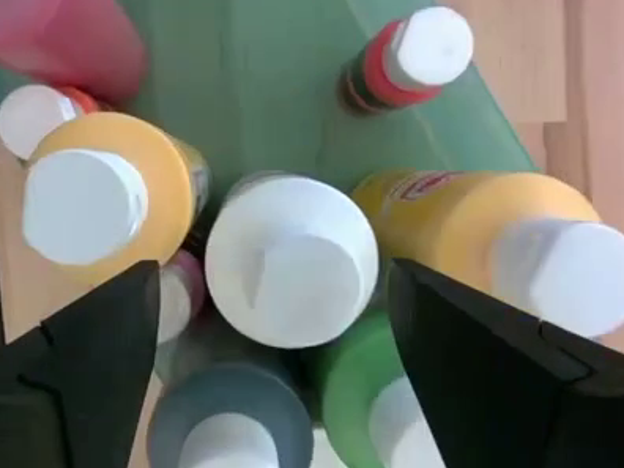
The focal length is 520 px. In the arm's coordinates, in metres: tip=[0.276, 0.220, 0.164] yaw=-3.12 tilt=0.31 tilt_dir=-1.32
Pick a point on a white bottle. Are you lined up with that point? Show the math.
White bottle: at (293, 254)
Where the gripper would land: (285, 273)
Gap right in the image ≈ 0.002 m
Gap up in the image ≈ 0.004 m
Image right, in the arm's axes = (cos(yaw), sin(yaw)) = (cos(-3.12), sin(-3.12)) = (-1.000, -0.022)
Image up, in the arm's axes = (-sin(yaw), cos(yaw)) = (0.022, -1.000)
Move = gap right × image right + gap up × image up = 0.002 × (-1.000, -0.022) + 0.004 × (0.022, -1.000) = (-0.002, -0.004) m
Target = tip + move = (0.276, 0.220) + (-0.002, -0.004) = (0.274, 0.216) m
Distance to move = √((-0.002)² + (-0.004)²) = 0.004 m
Lined up (within 0.02 m)? 0.004 < 0.02, so yes
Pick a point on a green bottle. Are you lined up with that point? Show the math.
Green bottle: at (371, 408)
Where the gripper would land: (285, 273)
Gap right in the image ≈ 0.025 m
Gap up in the image ≈ -0.043 m
Image right, in the arm's axes = (cos(yaw), sin(yaw)) = (cos(-3.12), sin(-3.12)) = (-1.000, -0.022)
Image up, in the arm's axes = (-sin(yaw), cos(yaw)) = (0.022, -1.000)
Move = gap right × image right + gap up × image up = 0.025 × (-1.000, -0.022) + (-0.043) × (0.022, -1.000) = (-0.026, 0.042) m
Target = tip + move = (0.276, 0.220) + (-0.026, 0.042) = (0.250, 0.262) m
Distance to move = √((-0.026)² + 0.042²) = 0.049 m
Lined up (within 0.02 m)? 0.049 ≥ 0.02, so no
